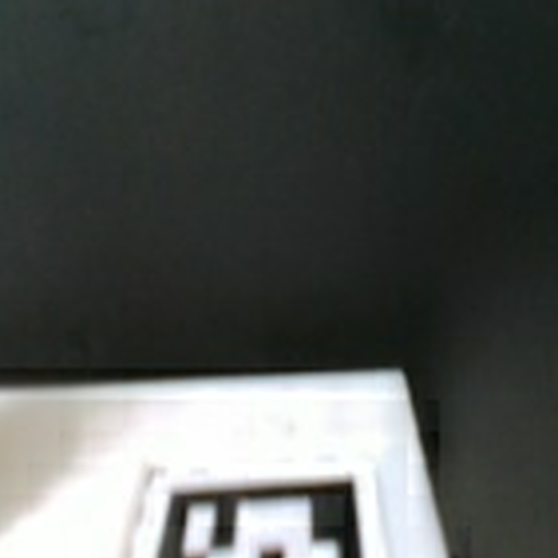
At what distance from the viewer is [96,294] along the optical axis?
0.096 meters

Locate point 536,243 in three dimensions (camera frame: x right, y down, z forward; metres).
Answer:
(0.039, -0.003, 0.092)

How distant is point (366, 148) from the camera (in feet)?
0.298

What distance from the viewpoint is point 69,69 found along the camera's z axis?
91 millimetres

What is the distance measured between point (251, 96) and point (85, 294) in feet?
0.099

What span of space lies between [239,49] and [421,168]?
28 mm

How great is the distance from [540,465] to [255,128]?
5.4 cm

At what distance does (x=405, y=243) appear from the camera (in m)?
0.093

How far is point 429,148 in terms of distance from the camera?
0.091 m

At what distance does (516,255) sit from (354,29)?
0.102 ft

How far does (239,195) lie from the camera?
9.3 cm

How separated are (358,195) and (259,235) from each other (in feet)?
0.050

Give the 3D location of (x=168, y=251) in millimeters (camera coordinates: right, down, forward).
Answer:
(-16, -2, 95)

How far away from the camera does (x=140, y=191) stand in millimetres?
93

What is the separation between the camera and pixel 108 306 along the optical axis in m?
0.096

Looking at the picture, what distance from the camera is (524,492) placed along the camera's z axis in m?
0.098

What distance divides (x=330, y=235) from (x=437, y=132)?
1.8cm

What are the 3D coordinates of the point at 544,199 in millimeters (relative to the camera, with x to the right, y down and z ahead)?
(39, -7, 91)
